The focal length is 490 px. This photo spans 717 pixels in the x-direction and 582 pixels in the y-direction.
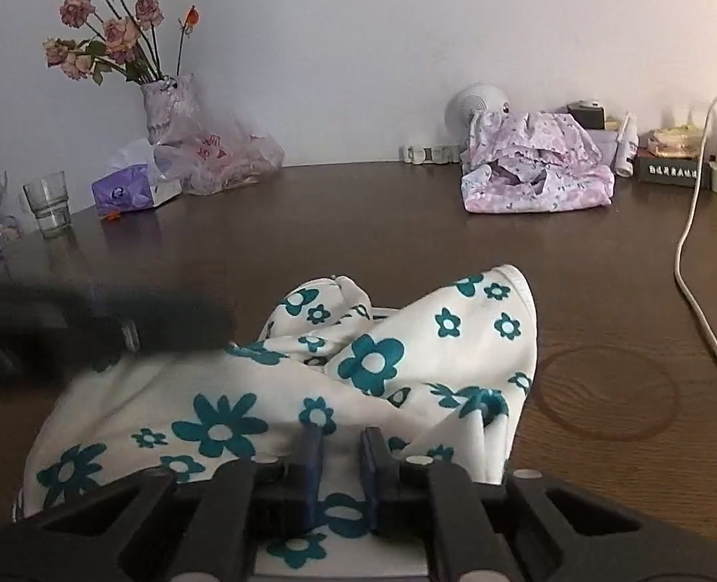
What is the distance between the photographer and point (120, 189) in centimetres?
78.3

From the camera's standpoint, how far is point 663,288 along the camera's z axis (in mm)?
304

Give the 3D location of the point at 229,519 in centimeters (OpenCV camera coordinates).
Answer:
(-2.0, 3.5, 6.9)

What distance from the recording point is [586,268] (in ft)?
1.145

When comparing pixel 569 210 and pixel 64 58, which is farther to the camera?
pixel 64 58

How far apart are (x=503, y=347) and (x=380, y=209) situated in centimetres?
39.4

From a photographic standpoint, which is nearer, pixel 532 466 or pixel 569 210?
pixel 532 466

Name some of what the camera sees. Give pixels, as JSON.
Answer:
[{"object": "flowered garment", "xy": [341, 376]}]

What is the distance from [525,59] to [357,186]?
0.337 m

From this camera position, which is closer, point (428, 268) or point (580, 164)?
point (428, 268)

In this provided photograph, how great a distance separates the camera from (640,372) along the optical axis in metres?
0.226

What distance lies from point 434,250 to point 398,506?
348 millimetres

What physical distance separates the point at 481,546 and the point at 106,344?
0.330 ft

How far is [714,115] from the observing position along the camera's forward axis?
0.562 meters

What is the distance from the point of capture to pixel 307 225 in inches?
21.54

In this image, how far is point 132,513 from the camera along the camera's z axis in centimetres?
6.7

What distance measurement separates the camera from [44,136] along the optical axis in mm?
1436

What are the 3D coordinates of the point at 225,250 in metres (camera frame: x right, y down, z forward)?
(-0.139, -0.043, 0.505)
